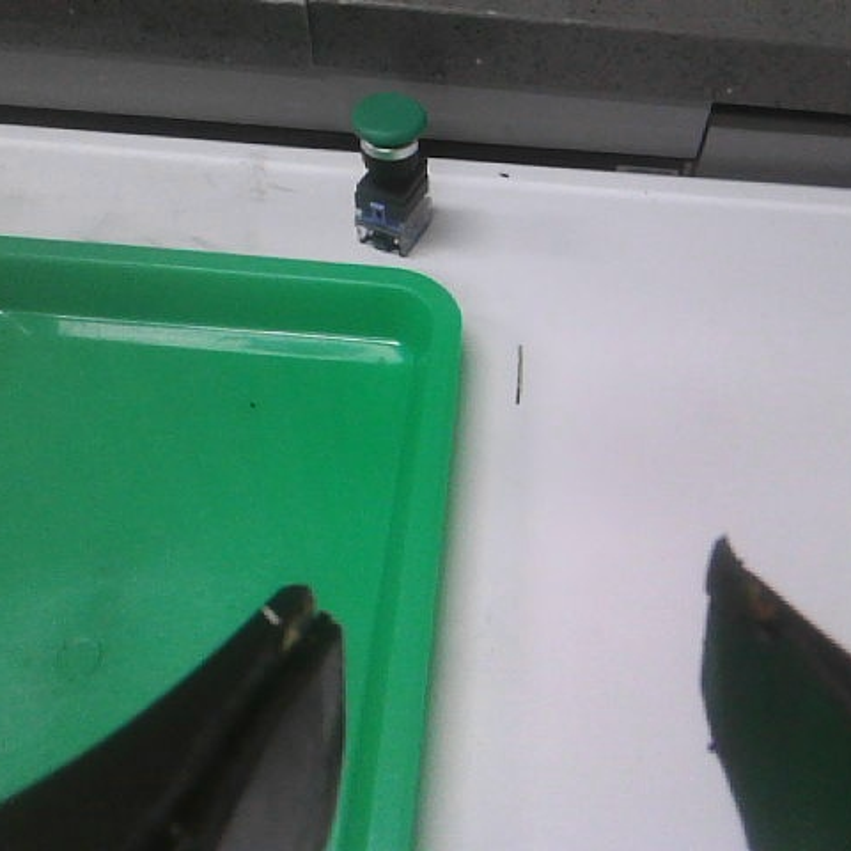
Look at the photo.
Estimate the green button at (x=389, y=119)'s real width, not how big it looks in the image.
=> 35 mm.
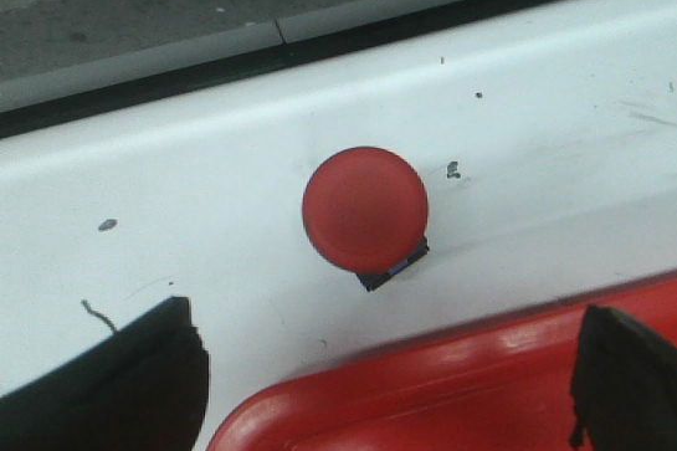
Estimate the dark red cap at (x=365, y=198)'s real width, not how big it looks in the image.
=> 37 mm.
